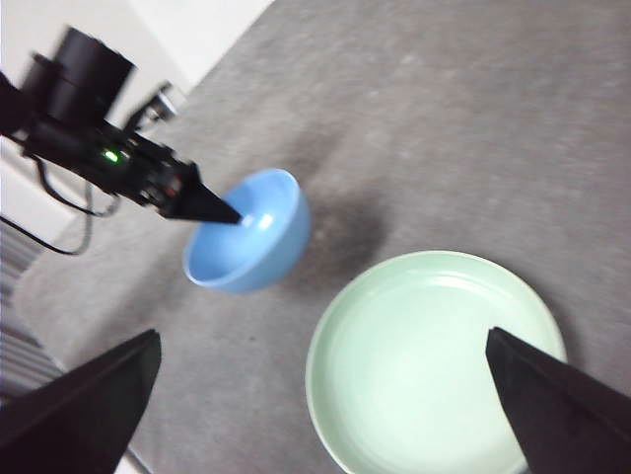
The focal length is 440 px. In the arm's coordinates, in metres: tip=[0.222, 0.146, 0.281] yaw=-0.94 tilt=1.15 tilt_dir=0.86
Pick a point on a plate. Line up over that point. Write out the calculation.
Plate: pixel (401, 395)
Going straight down, the gripper lands: below the picture
Error right in the picture ≈ -0.052 m
Error up in the picture ≈ 0.084 m
Picture right, in the arm's axes = (cos(yaw), sin(yaw)) = (cos(-0.94), sin(-0.94)) = (0.590, -0.808)
Picture up, in the arm's axes = (-sin(yaw), cos(yaw)) = (0.808, 0.590)
Move = error right × picture right + error up × picture up = -0.052 × (0.590, -0.808) + 0.084 × (0.808, 0.590) = (0.037, 0.092) m
New position = tip + move = (0.222, 0.146) + (0.037, 0.092) = (0.259, 0.238) m
Length of the move = √(0.037² + 0.092²) = 0.099 m
Already lined up (within 0.02 m)? 0.099 ≥ 0.02, so no
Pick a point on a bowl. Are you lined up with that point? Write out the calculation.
Bowl: pixel (224, 261)
Going straight down, the gripper lands: below the picture
Error right in the picture ≈ -0.210 m
Error up in the picture ≈ 0.234 m
Picture right, in the arm's axes = (cos(yaw), sin(yaw)) = (cos(-0.94), sin(-0.94)) = (0.590, -0.808)
Picture up, in the arm's axes = (-sin(yaw), cos(yaw)) = (0.808, 0.590)
Move = error right × picture right + error up × picture up = -0.210 × (0.590, -0.808) + 0.234 × (0.808, 0.590) = (0.065, 0.308) m
New position = tip + move = (0.222, 0.146) + (0.065, 0.308) = (0.287, 0.454) m
Length of the move = √(0.065² + 0.308²) = 0.315 m
Lined up (within 0.02 m)? 0.315 ≥ 0.02, so no
